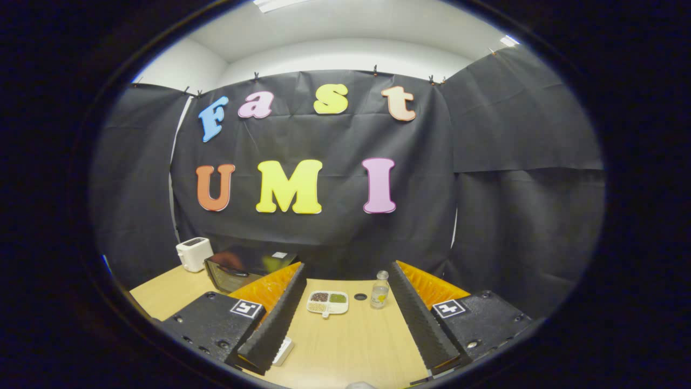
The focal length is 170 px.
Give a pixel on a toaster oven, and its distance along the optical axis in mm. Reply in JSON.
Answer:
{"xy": [237, 270], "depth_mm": 445}

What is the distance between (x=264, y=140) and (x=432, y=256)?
46.82 inches

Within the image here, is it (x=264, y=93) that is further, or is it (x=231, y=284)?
(x=264, y=93)

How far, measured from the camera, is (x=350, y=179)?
851 millimetres

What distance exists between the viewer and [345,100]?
816mm

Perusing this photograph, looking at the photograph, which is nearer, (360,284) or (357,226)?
(360,284)

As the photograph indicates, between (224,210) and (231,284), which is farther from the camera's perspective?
(224,210)

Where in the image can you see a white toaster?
(194, 253)

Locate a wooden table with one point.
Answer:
[350, 346]

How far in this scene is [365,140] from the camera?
0.837 meters

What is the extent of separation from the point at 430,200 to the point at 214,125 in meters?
1.401

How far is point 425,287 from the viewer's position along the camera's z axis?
0.312 feet

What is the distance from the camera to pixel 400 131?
84.2cm

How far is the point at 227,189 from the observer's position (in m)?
0.800

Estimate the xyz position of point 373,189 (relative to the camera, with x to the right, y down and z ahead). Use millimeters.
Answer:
(112, -43, 848)

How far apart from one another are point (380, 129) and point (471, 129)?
0.493 m

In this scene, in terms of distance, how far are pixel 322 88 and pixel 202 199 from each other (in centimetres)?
103.7

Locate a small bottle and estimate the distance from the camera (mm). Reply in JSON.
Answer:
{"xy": [380, 290], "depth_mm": 505}

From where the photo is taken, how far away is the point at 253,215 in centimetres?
82.6

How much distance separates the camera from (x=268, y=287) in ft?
0.310

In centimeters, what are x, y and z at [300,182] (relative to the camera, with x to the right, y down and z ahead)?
(-24.7, -8.1, 84.5)
